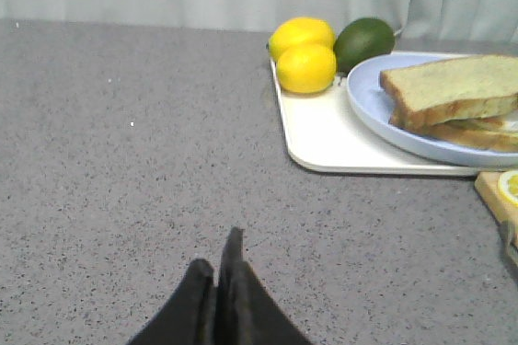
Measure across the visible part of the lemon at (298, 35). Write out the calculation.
Real span ≈ 7.9 cm
Endpoints: (268, 43), (331, 28)
Apparent span = √((331 − 268)² + (43 − 28)²) = 65 px
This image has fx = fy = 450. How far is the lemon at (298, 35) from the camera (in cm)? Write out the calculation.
Distance = focal length × real span / apparent span = 450 × 7.9 / 65 = 54.7 cm
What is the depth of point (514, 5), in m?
0.689
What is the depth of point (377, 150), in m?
0.464
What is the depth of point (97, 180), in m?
0.415
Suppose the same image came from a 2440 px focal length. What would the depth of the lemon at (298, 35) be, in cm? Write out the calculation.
Distance = focal length × real span / apparent span = 2440 × 7.9 / 65 = 296.6 cm
